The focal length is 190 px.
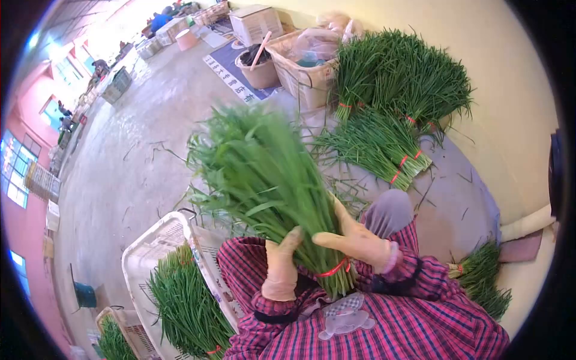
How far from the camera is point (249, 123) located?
1.106ft

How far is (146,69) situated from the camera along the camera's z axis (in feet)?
7.544

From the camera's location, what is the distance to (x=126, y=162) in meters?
1.295

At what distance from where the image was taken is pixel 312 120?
1.013 meters

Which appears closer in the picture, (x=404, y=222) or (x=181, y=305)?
(x=404, y=222)

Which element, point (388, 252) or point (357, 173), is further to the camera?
point (357, 173)

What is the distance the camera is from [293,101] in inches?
43.61

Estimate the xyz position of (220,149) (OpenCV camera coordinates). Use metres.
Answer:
(-0.099, -0.042, 0.284)

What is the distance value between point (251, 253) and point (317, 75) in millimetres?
842

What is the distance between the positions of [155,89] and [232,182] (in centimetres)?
235.7

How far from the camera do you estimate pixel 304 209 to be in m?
0.266

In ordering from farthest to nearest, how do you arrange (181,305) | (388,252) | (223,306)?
(181,305), (223,306), (388,252)

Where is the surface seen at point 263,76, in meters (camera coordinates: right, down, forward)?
(-0.125, -0.671, 1.121)

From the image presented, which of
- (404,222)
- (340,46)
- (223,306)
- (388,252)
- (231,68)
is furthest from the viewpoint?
(231,68)

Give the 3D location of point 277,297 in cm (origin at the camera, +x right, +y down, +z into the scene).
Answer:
(-0.8, 21.0, 27.0)

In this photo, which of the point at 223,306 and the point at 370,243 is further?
the point at 223,306

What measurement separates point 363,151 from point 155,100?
2.136 meters

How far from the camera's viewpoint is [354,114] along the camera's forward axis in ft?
3.137

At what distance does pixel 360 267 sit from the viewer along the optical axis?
38.7cm

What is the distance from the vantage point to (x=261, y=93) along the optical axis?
124.5 centimetres

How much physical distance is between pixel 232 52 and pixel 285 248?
199.6cm

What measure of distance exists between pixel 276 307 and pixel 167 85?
2322 mm

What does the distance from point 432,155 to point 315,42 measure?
3.191ft
